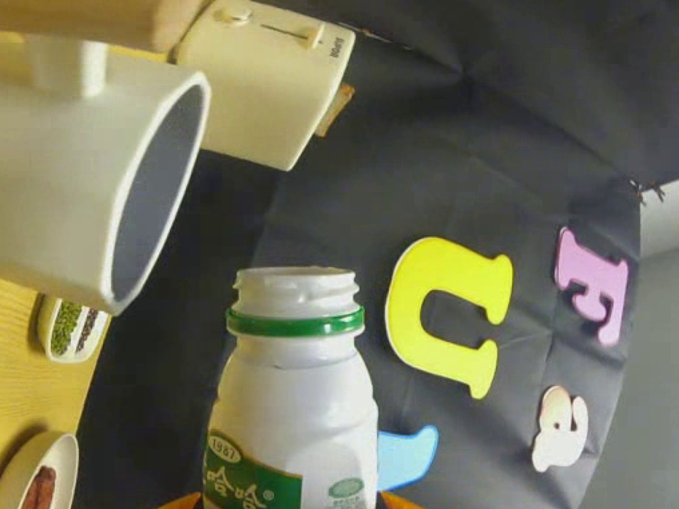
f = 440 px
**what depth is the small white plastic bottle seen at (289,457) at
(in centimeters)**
Roughly 9.3 cm

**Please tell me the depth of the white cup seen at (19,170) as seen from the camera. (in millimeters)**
Roughly 81 mm

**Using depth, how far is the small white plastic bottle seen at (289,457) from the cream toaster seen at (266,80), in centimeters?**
Roughly 45.3 cm

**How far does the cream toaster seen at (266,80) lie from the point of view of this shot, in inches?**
Roughly 17.6 in

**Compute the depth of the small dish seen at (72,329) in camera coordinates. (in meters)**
Roughly 0.322 m

